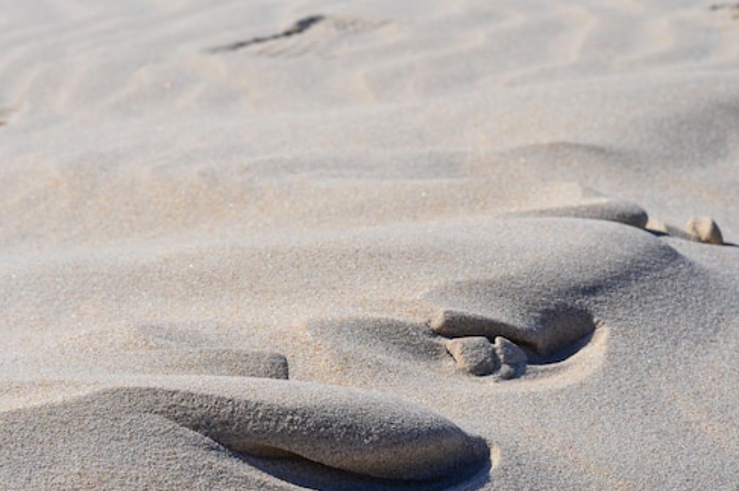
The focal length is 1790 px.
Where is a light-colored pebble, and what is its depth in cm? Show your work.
Location: (474, 355)
Edges: (446, 341), (498, 365)
Size in pixels = √((498 - 446)² + (365 - 341)²) = 57 px
Actual size ≈ 4.3 cm
Depth = focal length × actual size / size in pixels = 1790 × 4.3 / 57 = 135.0 cm
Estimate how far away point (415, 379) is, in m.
1.316
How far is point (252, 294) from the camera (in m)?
1.465
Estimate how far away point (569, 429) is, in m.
1.269
